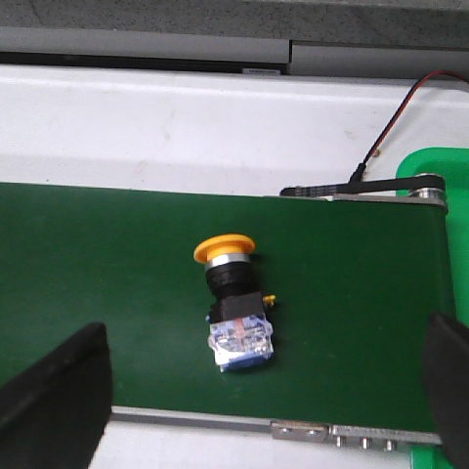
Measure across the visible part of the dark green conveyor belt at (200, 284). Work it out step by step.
Physical span ≈ 14.1 cm
Edge pixels: (195, 410), (205, 195)
Apparent span = √((205 − 195)² + (410 − 195)²) = 215 px
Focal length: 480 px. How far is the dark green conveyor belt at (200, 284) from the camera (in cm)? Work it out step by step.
Depth = focal length × physical span / apparent span = 480 × 14.1 / 215 = 31.5 cm
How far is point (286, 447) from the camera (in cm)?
32.7
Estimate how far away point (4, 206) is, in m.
0.340
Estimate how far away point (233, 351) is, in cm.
27.6
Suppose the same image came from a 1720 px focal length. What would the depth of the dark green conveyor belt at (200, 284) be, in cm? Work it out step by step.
Depth = focal length × physical span / apparent span = 1720 × 14.1 / 215 = 112.8 cm
